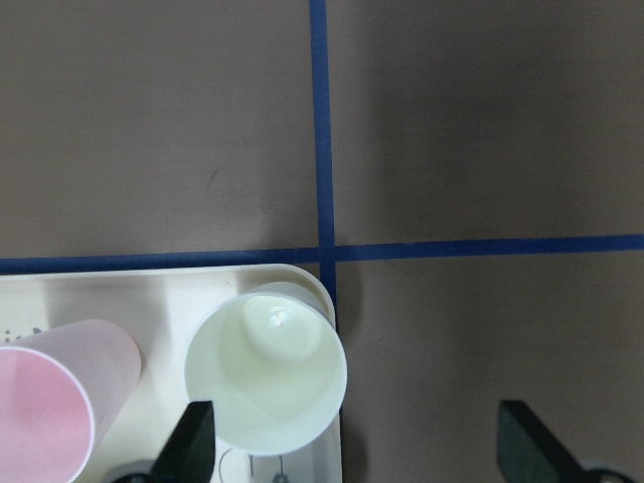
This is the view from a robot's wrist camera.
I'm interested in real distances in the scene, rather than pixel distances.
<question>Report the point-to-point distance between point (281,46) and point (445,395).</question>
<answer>roughly 24.3 cm</answer>
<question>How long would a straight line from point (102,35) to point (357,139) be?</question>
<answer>roughly 16.7 cm</answer>
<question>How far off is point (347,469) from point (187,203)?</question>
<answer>roughly 20.2 cm</answer>
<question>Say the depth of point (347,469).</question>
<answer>roughly 30.9 cm</answer>
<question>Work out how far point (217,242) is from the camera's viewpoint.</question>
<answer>roughly 29.5 cm</answer>
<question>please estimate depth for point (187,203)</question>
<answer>roughly 29.2 cm</answer>
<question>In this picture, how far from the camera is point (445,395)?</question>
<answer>roughly 30.3 cm</answer>
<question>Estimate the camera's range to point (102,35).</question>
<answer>roughly 28.3 cm</answer>
